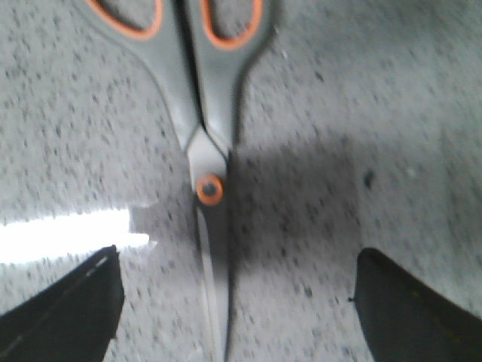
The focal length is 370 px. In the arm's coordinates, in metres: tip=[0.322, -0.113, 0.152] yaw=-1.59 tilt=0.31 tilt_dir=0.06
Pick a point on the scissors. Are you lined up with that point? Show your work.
Scissors: pixel (204, 113)
Spot straight below the gripper: (247, 239)
Error right in the picture ≈ -0.016 m
Error up in the picture ≈ 0.055 m
Picture right, in the arm's axes = (cos(yaw), sin(yaw)) = (cos(-1.59), sin(-1.59)) = (-0.019, -1.000)
Picture up, in the arm's axes = (-sin(yaw), cos(yaw)) = (1.000, -0.019)
Move = error right * picture right + error up * picture up = -0.016 * (-0.019, -1.000) + 0.055 * (1.000, -0.019) = (0.055, 0.015) m
New position = tip + move = (0.322, -0.113) + (0.055, 0.015) = (0.377, -0.098) m
Distance to move = sqrt(0.055^2 + 0.015^2) = 0.057 m
Lined up (within 0.02 m)? 0.057 >= 0.02, so no
